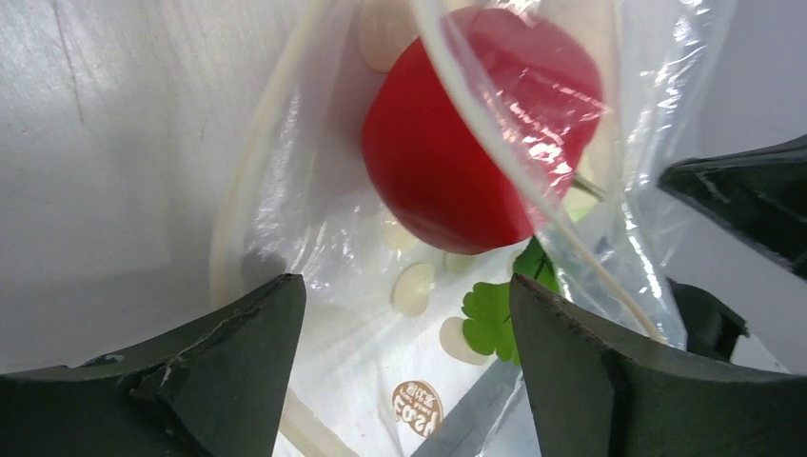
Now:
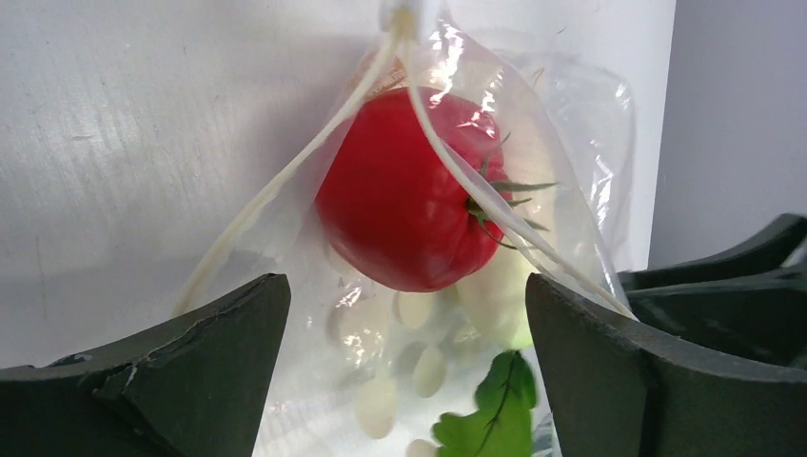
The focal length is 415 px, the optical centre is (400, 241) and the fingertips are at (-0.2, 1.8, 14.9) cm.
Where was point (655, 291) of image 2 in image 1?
[711, 165]
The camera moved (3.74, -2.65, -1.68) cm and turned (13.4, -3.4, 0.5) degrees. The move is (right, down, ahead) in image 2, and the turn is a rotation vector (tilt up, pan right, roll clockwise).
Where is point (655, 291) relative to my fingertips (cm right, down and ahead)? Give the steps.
Same point in image 1: (711, 165)
Lens distortion: small
Without the rotation = (711, 165) rotated by (-13.4, 3.4, -0.5) degrees = (745, 259)
Disparity in x = 745 - 655 = 90 px
Pixels from centre = 745 - 400 = 345 px
Depth = (focal length × move right - pixels from centre × move ahead) / disparity = (415 × 3.74 - 345 × (-1.68)) / 90 = (1552.1 - (-579.6)) / 90 = 2131.7 / 90 = 23.7 cm
Right of the camera ≈ 14.9 cm
Down from the camera ≈ 2.9 cm
Offset = (right, down, depth) - fingertips = (14.9, 2.9, 23.7) - (-0.2, 1.8, 14.9) = (15.1, 1.1, 8.8) cm
Would closing now pinch that exact spot? no
